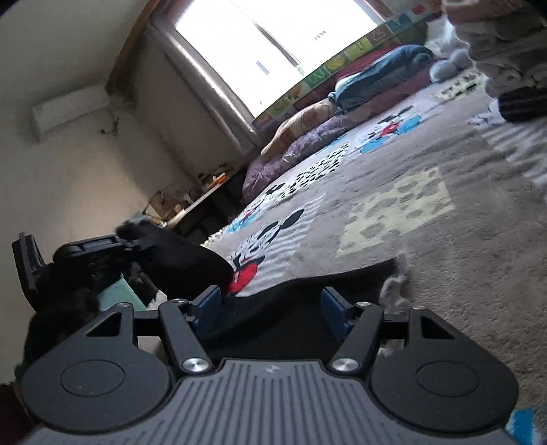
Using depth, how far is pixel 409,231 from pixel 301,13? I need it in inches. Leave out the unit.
71
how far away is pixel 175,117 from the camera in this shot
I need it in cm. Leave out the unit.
194
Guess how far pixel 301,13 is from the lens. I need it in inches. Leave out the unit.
49
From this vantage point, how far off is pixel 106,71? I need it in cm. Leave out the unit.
173
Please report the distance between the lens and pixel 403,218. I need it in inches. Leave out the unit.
9
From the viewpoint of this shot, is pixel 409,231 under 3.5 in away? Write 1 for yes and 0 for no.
0
